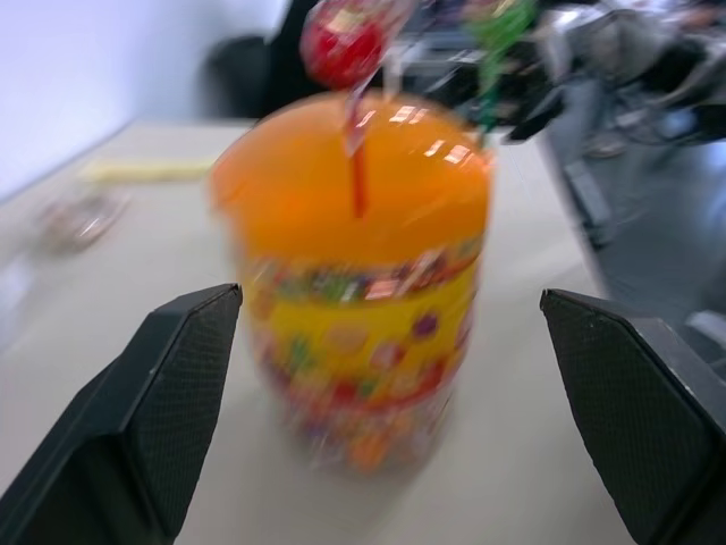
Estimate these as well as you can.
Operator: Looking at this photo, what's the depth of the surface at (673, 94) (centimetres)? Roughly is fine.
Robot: About 39 cm
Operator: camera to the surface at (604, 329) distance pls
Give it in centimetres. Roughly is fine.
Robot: About 8 cm
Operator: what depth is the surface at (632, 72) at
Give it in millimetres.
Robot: About 385 mm
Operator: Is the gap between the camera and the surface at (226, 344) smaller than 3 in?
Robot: No
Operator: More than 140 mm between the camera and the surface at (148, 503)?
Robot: No
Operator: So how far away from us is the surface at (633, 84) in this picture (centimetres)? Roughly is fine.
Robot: About 39 cm
